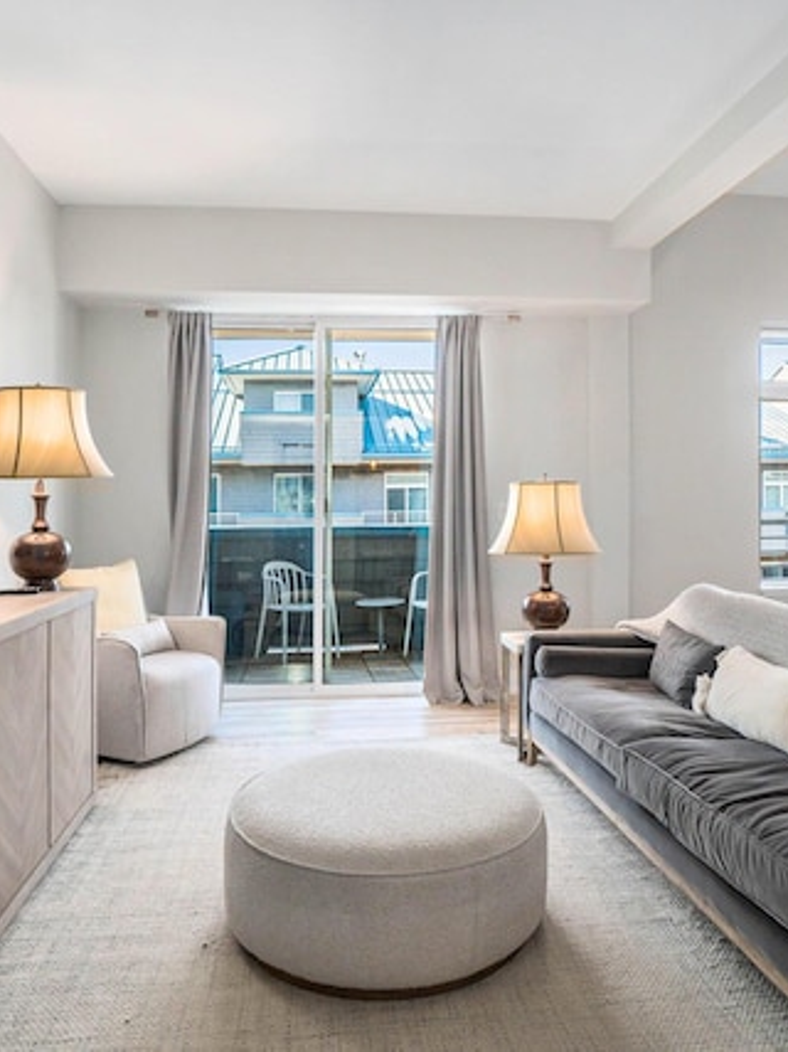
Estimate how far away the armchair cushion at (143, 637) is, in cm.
382.2
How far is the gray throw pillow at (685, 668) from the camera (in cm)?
298.8
